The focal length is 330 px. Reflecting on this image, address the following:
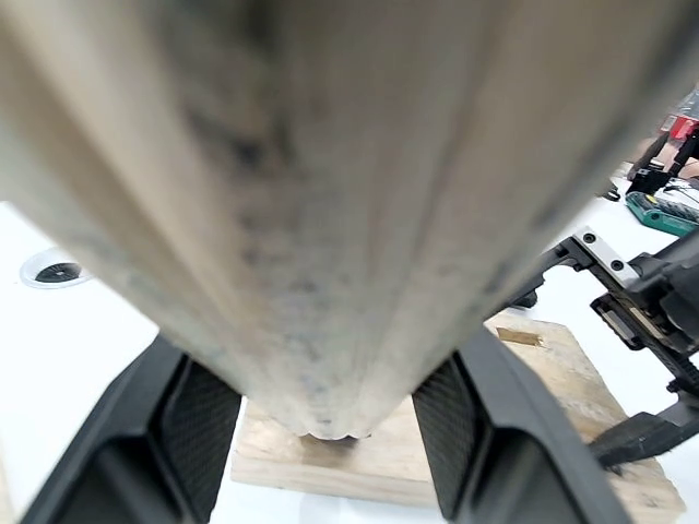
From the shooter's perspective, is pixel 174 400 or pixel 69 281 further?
pixel 69 281

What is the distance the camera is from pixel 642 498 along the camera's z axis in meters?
0.161

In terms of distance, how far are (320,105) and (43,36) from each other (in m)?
0.021

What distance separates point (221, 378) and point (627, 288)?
0.204 metres

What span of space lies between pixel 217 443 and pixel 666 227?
78.0 centimetres

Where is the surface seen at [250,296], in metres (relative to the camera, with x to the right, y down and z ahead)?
(-0.014, 0.003, 0.046)

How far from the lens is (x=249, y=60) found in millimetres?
26

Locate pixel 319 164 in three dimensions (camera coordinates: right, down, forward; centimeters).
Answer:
(-0.3, -1.1, 3.2)

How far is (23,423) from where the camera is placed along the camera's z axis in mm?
175

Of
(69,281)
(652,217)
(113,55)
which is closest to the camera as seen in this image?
(113,55)

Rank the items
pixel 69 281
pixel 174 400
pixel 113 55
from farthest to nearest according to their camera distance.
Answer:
1. pixel 69 281
2. pixel 174 400
3. pixel 113 55

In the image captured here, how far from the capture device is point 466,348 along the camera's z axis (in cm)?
6.4

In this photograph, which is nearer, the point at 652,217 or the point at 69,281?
the point at 69,281

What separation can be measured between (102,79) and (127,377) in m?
0.052

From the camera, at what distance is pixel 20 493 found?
0.146m

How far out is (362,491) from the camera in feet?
0.518

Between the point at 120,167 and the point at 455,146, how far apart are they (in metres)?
0.033

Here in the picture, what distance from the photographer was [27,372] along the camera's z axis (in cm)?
19.9

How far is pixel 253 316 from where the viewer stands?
0.050 m

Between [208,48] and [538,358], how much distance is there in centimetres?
22.6

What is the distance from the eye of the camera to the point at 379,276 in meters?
0.044

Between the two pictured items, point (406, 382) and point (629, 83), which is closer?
point (629, 83)

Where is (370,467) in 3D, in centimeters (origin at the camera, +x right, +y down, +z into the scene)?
(0.9, 8.8, 15.2)
